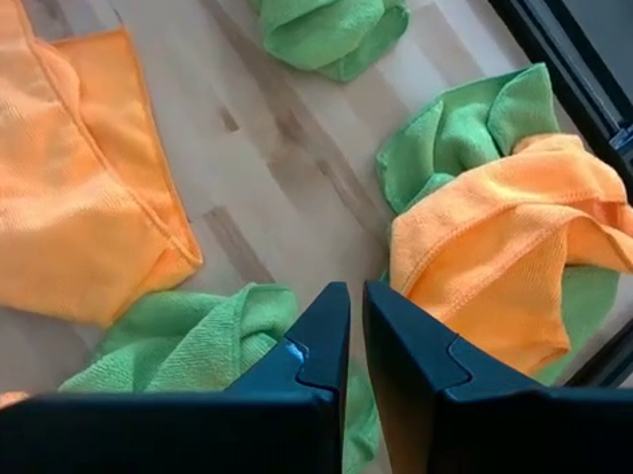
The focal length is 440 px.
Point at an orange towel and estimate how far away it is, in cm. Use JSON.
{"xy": [44, 230], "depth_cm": 27.2}
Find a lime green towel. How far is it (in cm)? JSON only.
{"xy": [466, 130], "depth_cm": 36.1}
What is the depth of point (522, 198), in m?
0.29
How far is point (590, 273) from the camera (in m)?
0.35
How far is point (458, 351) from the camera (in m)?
0.07
